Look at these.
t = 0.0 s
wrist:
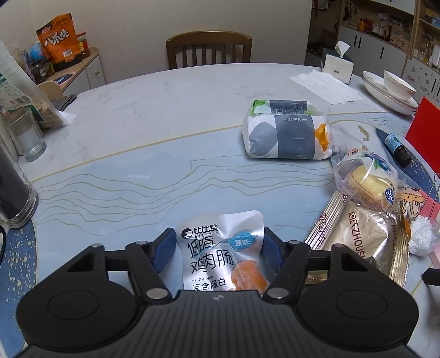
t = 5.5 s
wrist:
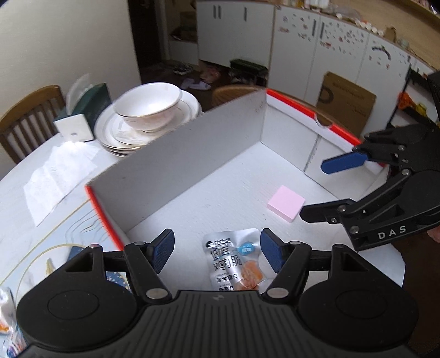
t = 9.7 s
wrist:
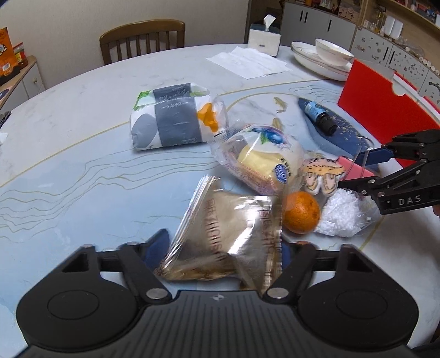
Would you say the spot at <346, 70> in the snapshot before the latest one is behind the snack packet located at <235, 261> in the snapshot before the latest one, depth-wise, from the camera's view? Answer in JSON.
{"answer": true}
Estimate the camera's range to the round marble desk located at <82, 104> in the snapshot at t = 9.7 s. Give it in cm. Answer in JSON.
{"answer_cm": 28.9}
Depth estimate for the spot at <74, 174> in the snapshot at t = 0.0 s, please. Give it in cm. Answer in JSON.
{"answer_cm": 21.6}
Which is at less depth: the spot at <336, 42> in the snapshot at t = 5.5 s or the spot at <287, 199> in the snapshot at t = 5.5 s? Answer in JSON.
{"answer": "spot at <287, 199> in the snapshot at t = 5.5 s"}
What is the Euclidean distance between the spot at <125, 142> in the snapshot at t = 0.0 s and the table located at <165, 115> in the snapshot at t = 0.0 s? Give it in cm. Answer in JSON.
{"answer_cm": 7.8}
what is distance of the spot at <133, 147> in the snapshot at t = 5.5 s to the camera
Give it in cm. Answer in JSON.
{"answer_cm": 29.5}
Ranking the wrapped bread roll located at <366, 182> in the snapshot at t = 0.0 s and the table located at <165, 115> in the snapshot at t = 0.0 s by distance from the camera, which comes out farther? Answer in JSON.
{"answer": "table"}
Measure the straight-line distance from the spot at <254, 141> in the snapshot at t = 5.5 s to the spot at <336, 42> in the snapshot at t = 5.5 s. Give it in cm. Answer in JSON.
{"answer_cm": 151.3}
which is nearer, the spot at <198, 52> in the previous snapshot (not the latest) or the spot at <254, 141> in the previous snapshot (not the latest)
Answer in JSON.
{"answer": "spot at <254, 141> in the previous snapshot (not the latest)"}
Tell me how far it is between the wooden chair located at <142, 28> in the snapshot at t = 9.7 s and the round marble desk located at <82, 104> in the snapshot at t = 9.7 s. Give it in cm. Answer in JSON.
{"answer_cm": 83.2}
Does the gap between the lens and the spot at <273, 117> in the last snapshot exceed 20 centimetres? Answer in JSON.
{"answer": true}
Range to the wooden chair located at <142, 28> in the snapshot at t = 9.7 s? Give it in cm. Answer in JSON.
{"answer_cm": 78.5}
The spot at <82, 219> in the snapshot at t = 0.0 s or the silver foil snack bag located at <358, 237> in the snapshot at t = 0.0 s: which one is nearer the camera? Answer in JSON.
{"answer": "silver foil snack bag located at <358, 237> in the snapshot at t = 0.0 s"}
